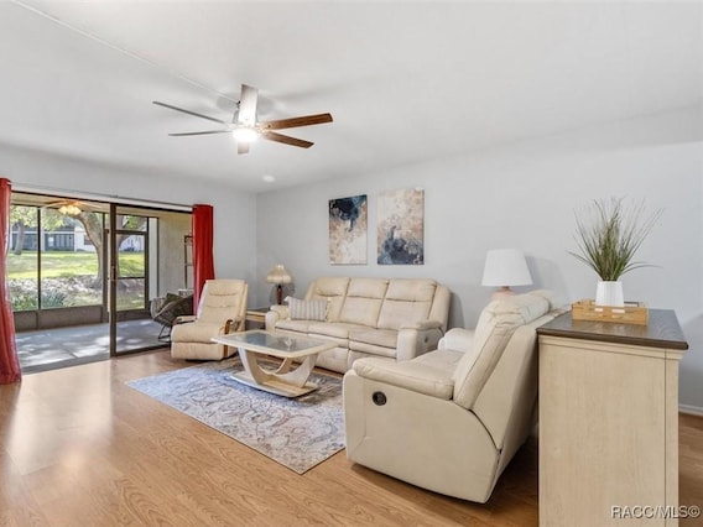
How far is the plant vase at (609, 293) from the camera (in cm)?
184.9
